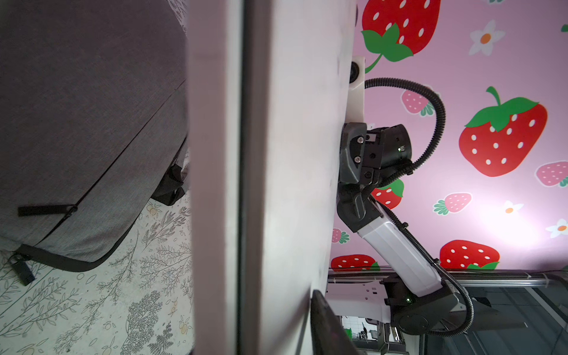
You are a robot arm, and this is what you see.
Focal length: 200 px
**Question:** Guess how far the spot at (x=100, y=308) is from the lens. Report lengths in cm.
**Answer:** Roughly 22.3 centimeters from the viewpoint.

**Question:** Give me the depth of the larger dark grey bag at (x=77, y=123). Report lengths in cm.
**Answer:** It's roughly 19.6 centimeters from the lens.

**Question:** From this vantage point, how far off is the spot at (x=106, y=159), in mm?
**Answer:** It's 219 millimeters away.

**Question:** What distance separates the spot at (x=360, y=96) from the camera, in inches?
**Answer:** Roughly 8.5 inches from the viewpoint.

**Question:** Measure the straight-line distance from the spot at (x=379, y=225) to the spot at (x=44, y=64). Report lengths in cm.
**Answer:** It comes to 43.3 centimeters.

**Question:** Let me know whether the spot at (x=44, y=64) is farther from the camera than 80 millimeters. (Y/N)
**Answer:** Y

